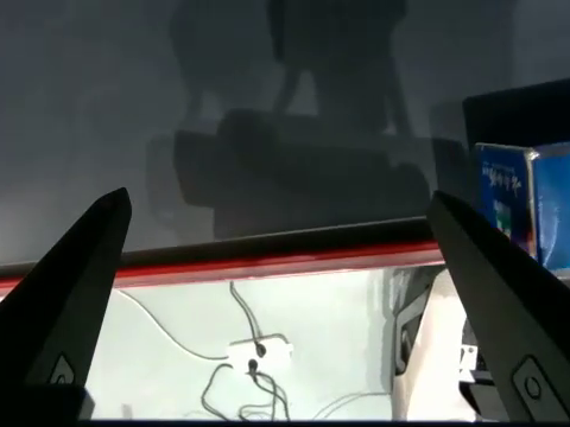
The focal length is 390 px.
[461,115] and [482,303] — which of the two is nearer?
[482,303]

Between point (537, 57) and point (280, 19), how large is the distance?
0.091 metres

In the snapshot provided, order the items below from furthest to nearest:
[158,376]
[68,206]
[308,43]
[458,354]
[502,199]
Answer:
[158,376]
[458,354]
[68,206]
[308,43]
[502,199]

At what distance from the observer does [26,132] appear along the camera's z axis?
18.0cm

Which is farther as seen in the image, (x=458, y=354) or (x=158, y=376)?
(x=158, y=376)

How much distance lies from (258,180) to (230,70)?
0.153ft

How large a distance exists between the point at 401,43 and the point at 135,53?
0.356 ft

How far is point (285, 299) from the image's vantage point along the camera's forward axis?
113.1cm

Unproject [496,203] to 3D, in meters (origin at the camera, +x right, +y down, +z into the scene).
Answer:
(0.068, -0.003, 0.133)

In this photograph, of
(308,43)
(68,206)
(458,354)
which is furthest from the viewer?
(458,354)

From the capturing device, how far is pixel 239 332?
1.176 meters

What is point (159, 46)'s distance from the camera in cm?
16.2

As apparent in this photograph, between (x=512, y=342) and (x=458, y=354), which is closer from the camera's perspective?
(x=512, y=342)

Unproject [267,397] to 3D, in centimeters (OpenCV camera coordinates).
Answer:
(-5.8, 59.2, 124.1)

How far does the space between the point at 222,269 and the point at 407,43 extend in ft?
0.387

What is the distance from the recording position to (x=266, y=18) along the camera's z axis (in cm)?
15.4

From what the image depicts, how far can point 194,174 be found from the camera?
0.556ft

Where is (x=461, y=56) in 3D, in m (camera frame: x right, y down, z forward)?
(0.062, -0.056, 0.145)

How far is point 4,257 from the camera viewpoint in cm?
19.6

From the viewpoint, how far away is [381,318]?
43.62 inches

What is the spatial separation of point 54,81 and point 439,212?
17.3 centimetres

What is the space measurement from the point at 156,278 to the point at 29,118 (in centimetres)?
9.9

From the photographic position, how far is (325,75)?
15.4cm
